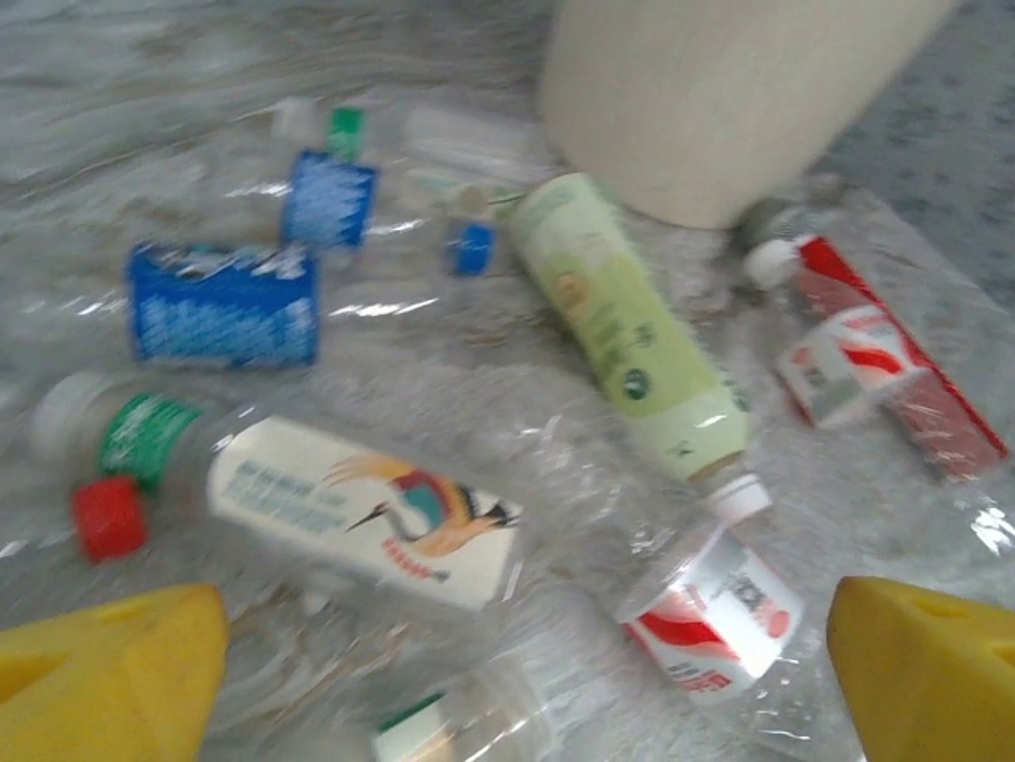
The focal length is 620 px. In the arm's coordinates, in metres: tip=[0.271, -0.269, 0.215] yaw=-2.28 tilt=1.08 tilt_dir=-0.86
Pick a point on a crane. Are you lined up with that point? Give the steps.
Crane: at (365, 516)
Going straight down, the gripper lands at: (394, 739)
Error right in the picture ≈ -0.024 m
Error up in the picture ≈ 0.068 m
Picture right, in the arm's axes = (cos(yaw), sin(yaw)) = (cos(-2.28), sin(-2.28)) = (-0.651, -0.759)
Picture up, in the arm's axes = (-sin(yaw), cos(yaw)) = (0.759, -0.651)
Move = error right × picture right + error up × picture up = -0.024 × (-0.651, -0.759) + 0.068 × (0.759, -0.651) = (0.067, -0.026) m
Goal = tip + move = (0.271, -0.269) + (0.067, -0.026) = (0.338, -0.295) m
Length of the move = √(0.067² + (-0.026)²) = 0.072 m
Lined up (within 0.02 m)? 0.072 ≥ 0.02, so no
